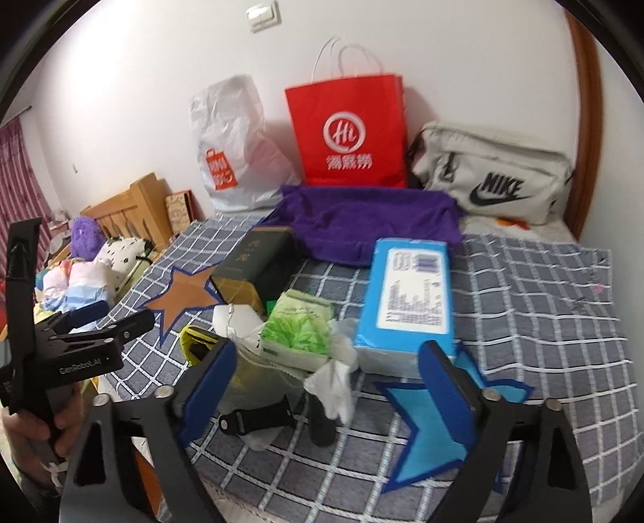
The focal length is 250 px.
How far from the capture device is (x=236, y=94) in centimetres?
37.8

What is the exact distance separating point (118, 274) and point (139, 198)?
41.3 centimetres

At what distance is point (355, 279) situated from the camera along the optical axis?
1.122 ft

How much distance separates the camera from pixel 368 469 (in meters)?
0.162

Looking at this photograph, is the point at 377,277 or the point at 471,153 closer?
the point at 377,277

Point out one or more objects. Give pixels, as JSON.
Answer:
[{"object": "double light switch", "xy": [264, 14]}]

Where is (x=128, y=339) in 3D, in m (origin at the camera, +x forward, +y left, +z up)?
(0.138, 0.151, -0.050)

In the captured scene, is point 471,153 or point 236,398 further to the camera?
point 471,153

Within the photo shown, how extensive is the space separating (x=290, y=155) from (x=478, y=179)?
0.482 metres

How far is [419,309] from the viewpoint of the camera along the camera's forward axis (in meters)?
0.216

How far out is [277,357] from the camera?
177mm

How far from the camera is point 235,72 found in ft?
1.595

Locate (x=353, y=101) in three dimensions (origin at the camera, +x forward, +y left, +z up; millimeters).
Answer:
(387, -50, 328)

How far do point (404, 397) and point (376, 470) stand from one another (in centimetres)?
7.5

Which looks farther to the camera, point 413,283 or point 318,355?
point 413,283

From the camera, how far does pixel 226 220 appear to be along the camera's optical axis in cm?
55.6

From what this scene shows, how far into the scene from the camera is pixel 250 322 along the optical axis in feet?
0.873

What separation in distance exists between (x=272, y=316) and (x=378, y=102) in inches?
16.51
